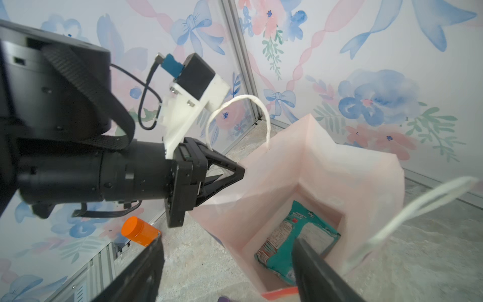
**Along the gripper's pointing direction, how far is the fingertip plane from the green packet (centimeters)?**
18.8 cm

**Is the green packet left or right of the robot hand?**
right

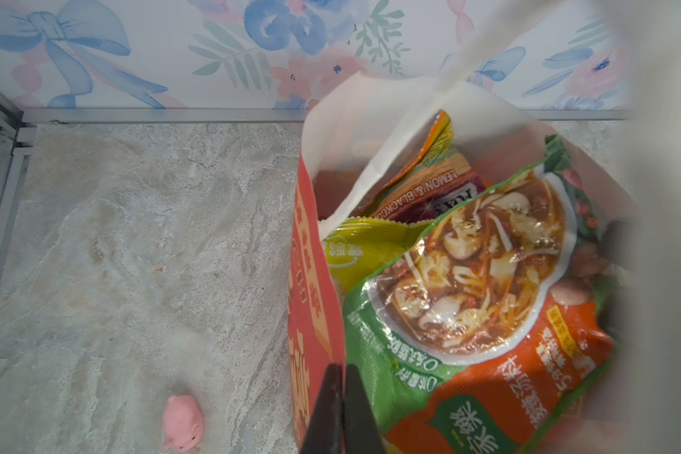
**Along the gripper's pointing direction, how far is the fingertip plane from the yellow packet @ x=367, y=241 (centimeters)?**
6.3 cm

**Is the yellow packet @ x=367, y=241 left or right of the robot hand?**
right

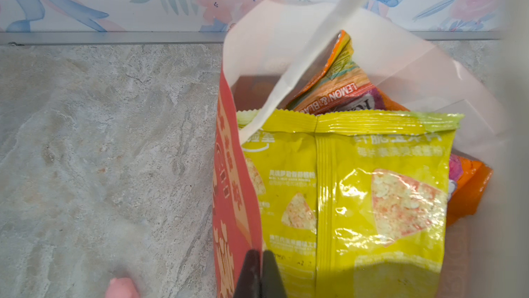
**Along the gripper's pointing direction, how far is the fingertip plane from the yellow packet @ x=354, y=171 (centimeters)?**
4.4 cm

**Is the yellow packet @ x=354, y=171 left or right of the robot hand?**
right

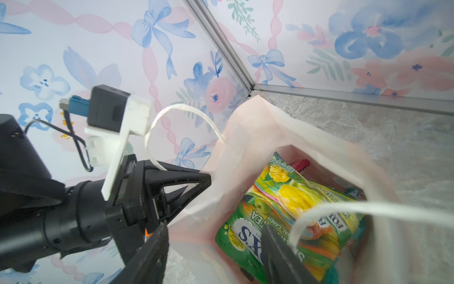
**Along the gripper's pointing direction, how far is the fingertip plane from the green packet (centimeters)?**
9.8 cm

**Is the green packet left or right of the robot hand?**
right

